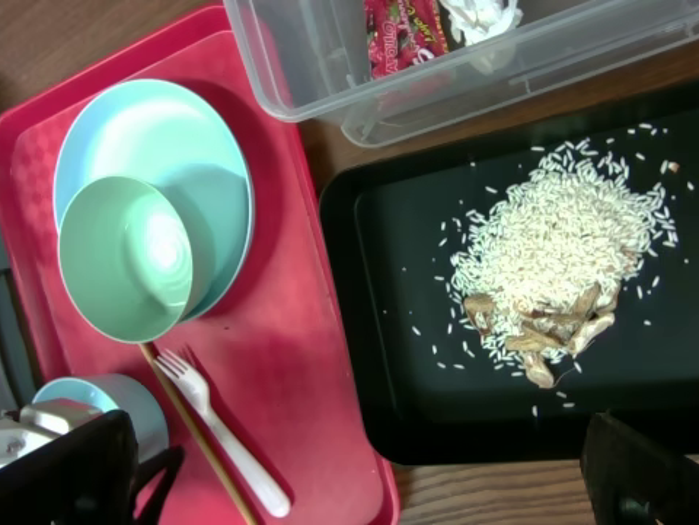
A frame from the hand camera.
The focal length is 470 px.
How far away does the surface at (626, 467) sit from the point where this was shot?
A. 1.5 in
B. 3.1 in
B
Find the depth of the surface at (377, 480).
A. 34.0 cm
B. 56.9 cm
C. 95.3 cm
A
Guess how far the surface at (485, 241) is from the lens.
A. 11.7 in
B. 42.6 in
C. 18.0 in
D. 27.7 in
A
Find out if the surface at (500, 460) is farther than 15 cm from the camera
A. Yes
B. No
A
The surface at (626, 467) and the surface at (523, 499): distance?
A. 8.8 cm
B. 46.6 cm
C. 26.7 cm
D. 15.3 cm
C
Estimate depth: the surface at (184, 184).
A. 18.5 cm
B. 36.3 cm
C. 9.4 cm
B
